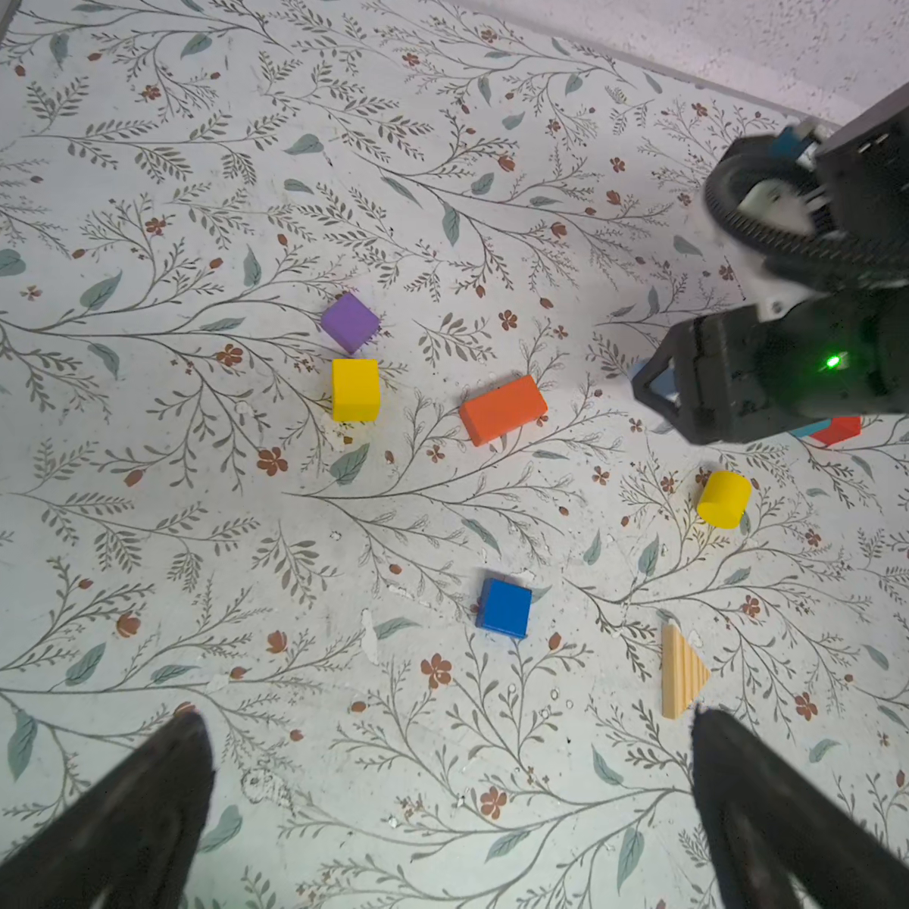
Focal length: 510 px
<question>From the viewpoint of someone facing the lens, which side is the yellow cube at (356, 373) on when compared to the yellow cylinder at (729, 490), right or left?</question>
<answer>Right</answer>
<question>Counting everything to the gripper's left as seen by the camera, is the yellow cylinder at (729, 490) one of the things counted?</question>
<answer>No</answer>
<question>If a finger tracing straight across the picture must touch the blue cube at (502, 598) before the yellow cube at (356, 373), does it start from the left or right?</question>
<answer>Right</answer>
